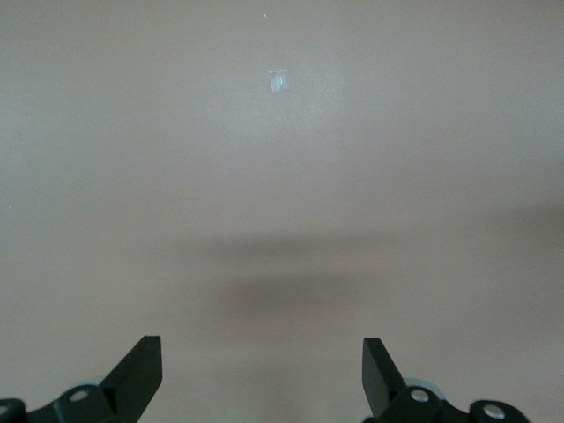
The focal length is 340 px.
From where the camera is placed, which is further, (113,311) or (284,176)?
(113,311)

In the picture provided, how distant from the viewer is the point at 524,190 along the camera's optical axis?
1.734 feet

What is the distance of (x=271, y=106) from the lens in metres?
0.52

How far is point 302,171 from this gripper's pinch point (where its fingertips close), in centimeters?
39.1

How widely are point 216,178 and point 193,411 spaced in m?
0.41

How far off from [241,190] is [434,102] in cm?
32.2

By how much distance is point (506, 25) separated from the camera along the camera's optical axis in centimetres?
49.1

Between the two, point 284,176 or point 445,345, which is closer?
point 284,176

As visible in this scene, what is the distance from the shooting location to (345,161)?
0.53 metres

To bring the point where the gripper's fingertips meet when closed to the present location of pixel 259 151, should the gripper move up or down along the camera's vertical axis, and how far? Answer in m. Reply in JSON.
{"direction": "up", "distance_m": 0.161}

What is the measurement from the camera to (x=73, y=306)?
57.4 cm

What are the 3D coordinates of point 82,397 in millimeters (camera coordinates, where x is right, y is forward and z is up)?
(-62, 103, -56)

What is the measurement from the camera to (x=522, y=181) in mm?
527

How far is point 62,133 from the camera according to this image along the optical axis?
1.735 feet

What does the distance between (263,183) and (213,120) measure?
12.2cm

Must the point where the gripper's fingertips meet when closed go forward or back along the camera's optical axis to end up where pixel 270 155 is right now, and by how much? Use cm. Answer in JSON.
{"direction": "forward", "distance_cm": 36.4}

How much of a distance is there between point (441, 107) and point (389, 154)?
104 millimetres

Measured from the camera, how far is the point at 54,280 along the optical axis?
1.863 ft

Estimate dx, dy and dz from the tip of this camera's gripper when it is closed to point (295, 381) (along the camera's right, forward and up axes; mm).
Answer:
(29, 420, -223)

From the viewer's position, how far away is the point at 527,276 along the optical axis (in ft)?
1.80

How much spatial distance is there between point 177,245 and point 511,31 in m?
0.60

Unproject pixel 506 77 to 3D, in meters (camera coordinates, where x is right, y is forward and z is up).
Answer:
(0.329, 0.503, 0.205)

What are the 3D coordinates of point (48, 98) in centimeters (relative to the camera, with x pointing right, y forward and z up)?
(-36.4, 52.0, 18.0)

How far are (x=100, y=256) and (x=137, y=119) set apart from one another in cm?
23.1

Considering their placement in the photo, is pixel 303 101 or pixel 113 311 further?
pixel 113 311
